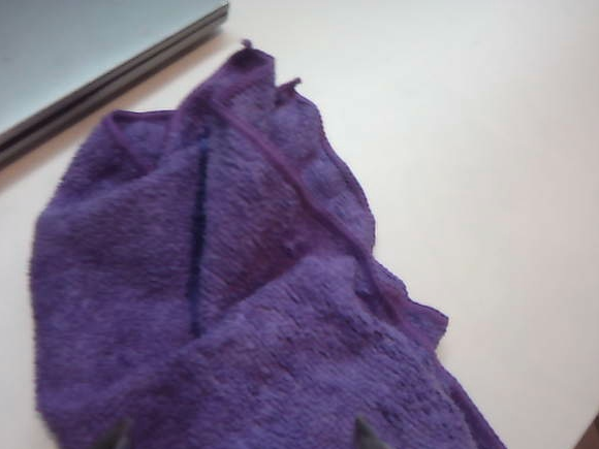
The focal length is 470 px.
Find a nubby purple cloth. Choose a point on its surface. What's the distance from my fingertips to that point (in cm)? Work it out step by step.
Where the fingertips would meet: at (241, 436), depth ≈ 9.5 cm
Nubby purple cloth: at (218, 309), depth ≈ 16.8 cm
Ahead = object depth - fingertip depth = 16.8 - 9.5 = 7.3 cm
Right of the fingertips ≈ -1.6 cm
Down from the fingertips ≈ -1.6 cm
Distance = sqrt(ahead^2 + right^2 + down^2) = sqrt(7.3^2 + (-1.6)^2 + (-1.6)^2) = 7.6 cm
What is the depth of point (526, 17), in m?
0.373
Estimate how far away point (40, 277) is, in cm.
17.8
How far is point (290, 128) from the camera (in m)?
0.246
